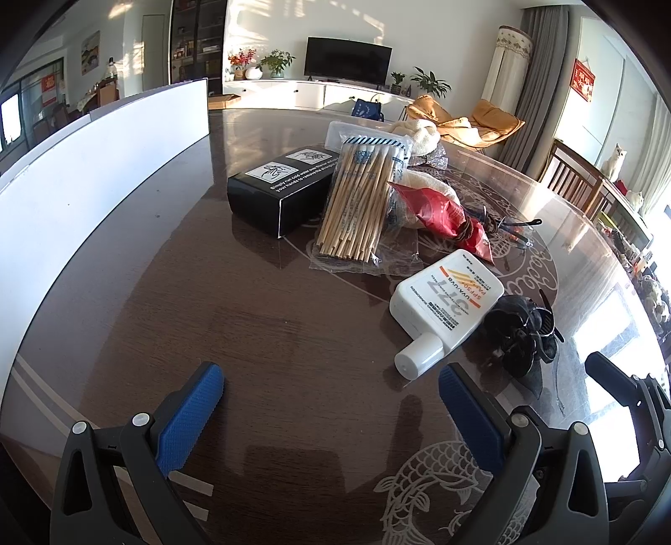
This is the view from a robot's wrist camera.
relative depth the black box at (273, 188) wrt the spot at (123, 417) (m) = 0.077
relative depth the spot at (504, 244) wrt the spot at (126, 356) (m) = 0.123
relative depth the spot at (440, 276) wrt the spot at (366, 408) (m) = 0.038
camera-to-spot at (465, 365) distance (m) = 0.137
distance between the black box at (273, 188) and the spot at (465, 365) (m) = 0.170
